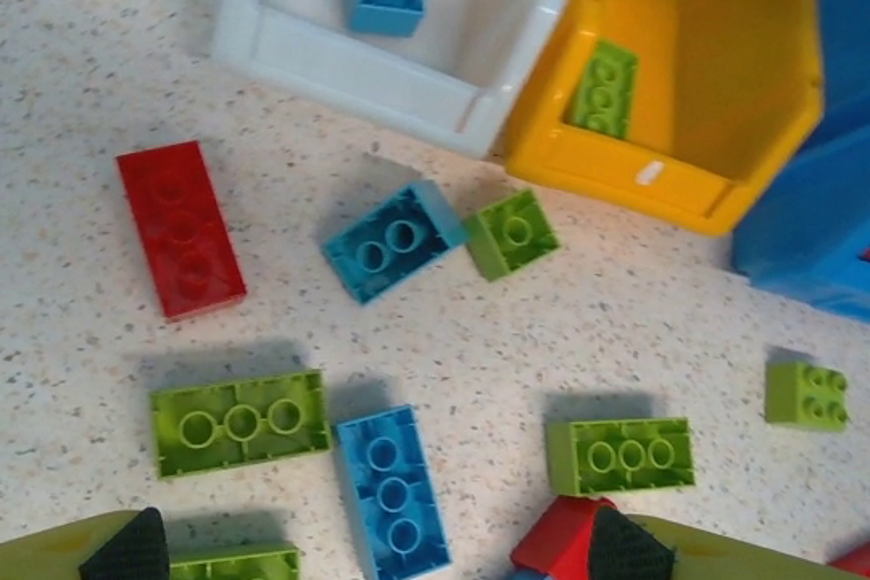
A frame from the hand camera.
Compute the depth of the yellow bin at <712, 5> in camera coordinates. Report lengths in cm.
32.7 centimeters

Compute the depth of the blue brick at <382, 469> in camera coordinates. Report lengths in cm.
24.1 centimeters

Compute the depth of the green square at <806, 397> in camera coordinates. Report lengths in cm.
31.4 centimeters

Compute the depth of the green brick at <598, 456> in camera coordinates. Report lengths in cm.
27.8 centimeters

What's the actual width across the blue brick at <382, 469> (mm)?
34 millimeters

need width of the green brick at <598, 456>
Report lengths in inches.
1.2 inches

